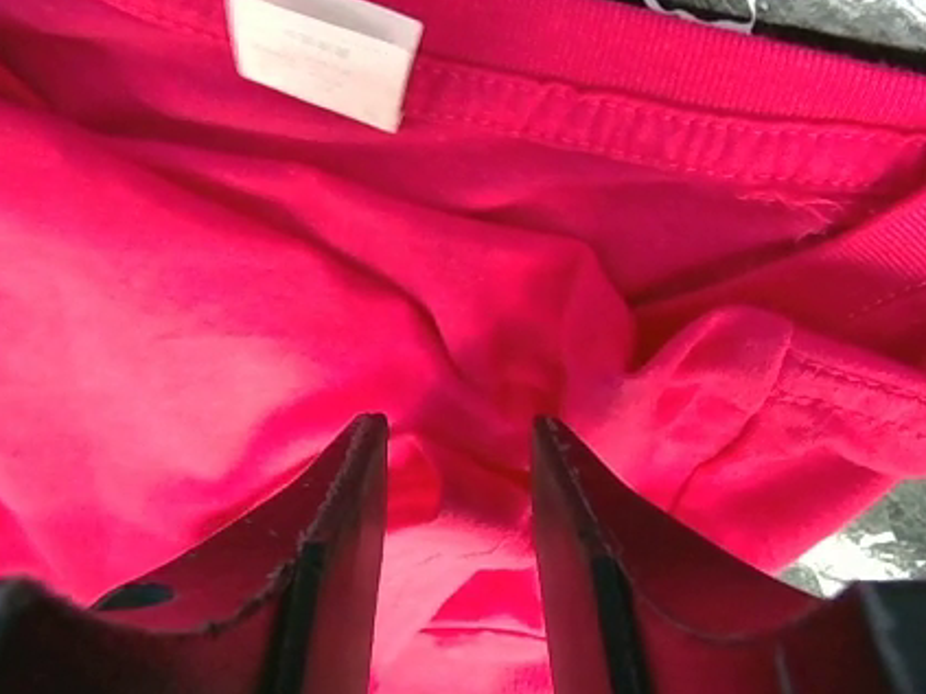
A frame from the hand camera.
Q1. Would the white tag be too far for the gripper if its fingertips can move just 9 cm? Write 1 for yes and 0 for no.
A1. 0

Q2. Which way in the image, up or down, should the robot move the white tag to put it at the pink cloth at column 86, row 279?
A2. down

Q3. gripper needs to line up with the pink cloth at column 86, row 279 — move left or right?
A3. left

